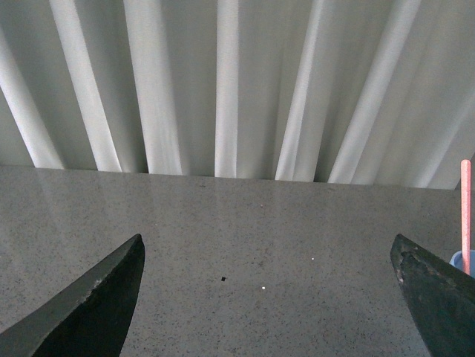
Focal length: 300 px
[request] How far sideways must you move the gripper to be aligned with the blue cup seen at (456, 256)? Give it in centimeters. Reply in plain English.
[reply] To line the gripper up with the blue cup seen at (456, 256), it needs to move 24.5 cm right.
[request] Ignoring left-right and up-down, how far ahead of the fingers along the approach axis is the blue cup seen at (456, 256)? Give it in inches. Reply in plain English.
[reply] Measured along the approach axis, the fingertips are short of the blue cup seen at (456, 256) by 6.8 in.
